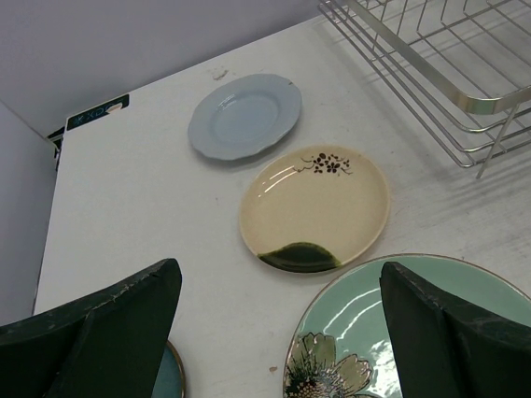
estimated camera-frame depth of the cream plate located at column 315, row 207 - 0.373 m.
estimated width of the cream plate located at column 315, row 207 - 0.150 m.
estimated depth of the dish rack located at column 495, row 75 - 0.413 m.
